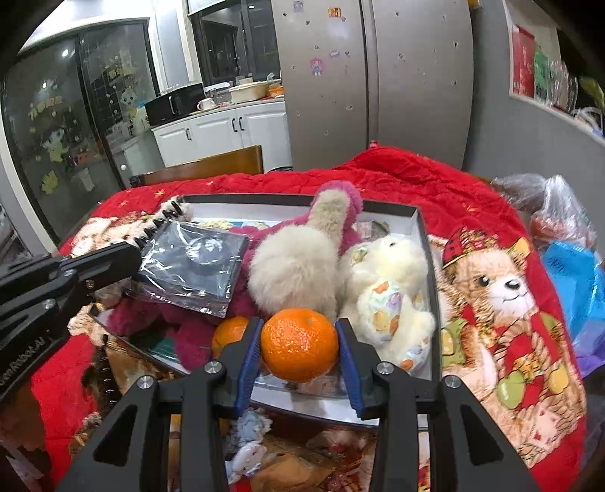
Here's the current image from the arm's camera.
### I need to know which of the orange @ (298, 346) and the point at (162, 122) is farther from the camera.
The point at (162, 122) is the farther one.

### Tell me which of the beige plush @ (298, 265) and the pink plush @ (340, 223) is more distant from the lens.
I think the pink plush.

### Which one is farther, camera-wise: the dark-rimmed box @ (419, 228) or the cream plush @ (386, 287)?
That would be the dark-rimmed box.

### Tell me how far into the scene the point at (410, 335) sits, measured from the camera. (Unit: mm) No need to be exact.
That's 119 mm.

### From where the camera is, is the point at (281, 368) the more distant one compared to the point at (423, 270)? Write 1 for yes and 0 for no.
0

